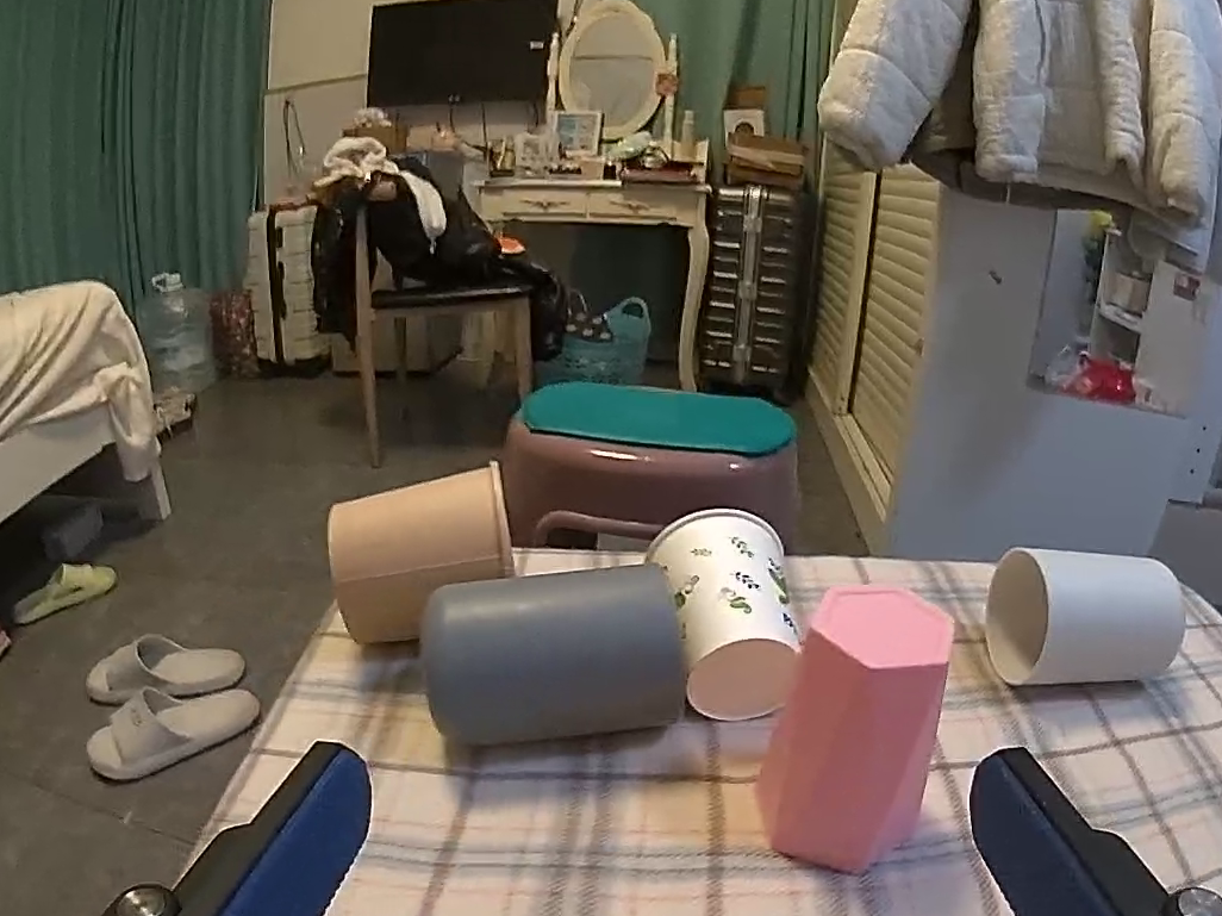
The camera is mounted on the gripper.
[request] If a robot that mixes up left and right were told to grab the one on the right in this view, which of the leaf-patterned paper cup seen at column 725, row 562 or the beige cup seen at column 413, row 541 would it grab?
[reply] the beige cup
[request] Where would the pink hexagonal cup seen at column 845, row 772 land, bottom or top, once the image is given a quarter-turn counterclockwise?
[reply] top
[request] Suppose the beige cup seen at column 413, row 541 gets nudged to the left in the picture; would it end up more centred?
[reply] no
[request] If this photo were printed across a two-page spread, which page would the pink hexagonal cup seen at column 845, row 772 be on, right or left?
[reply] right
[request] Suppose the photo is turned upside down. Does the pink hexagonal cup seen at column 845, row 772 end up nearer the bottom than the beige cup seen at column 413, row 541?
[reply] no
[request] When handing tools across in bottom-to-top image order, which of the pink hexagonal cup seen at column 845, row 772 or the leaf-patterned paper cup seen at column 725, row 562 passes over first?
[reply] the pink hexagonal cup
